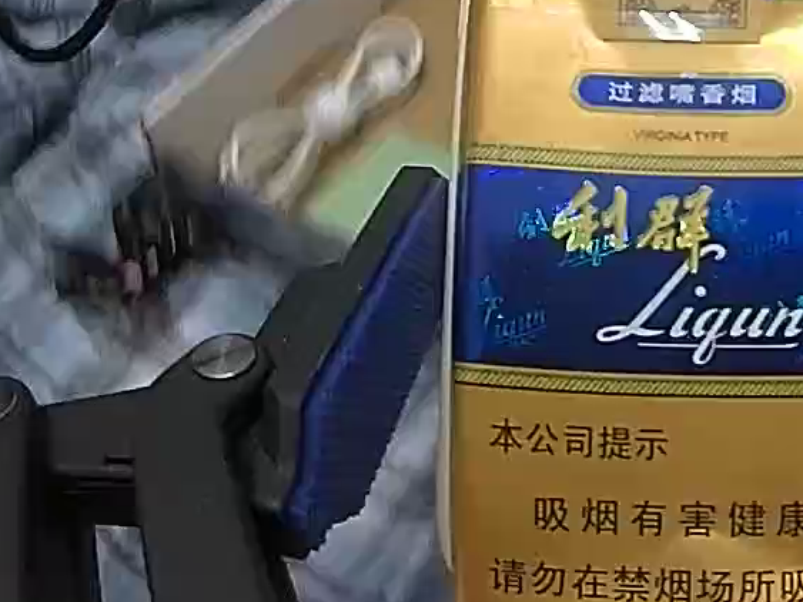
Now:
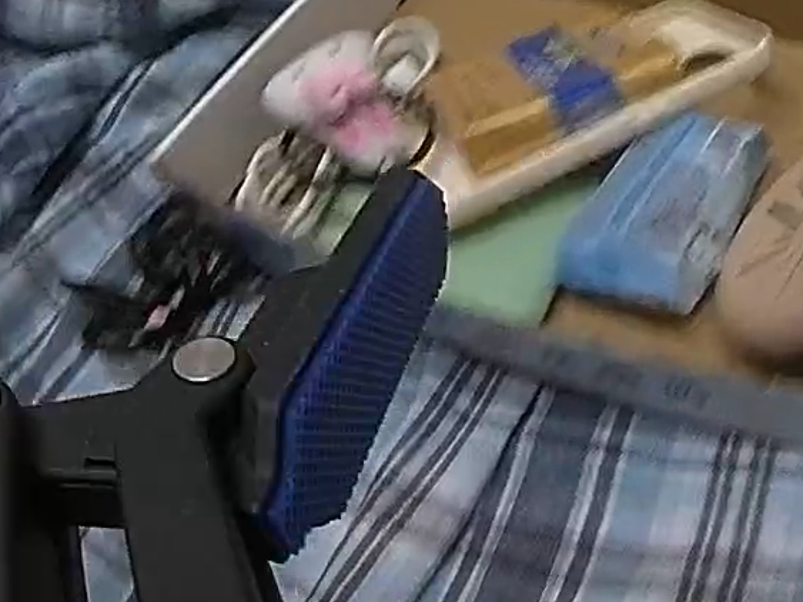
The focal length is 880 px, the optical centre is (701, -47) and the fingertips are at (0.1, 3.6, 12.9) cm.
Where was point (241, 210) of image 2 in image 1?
[223, 183]
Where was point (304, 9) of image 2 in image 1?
[291, 3]
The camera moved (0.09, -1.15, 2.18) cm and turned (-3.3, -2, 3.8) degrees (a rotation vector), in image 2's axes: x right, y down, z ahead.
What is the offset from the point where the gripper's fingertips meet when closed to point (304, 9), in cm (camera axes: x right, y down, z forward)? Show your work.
Match in image 1: (291, 3)
Lens distortion: too large to triangulate
Depth by eye: about 33.3 cm
Right of the camera: about -16.2 cm
Down from the camera: about 2.3 cm
From the fingertips = (right, down, depth) - fingertips = (-16.2, 2.3, 33.3) - (0.1, 3.6, 12.9) = (-16.3, -1.3, 20.4) cm
Between the fingers? no
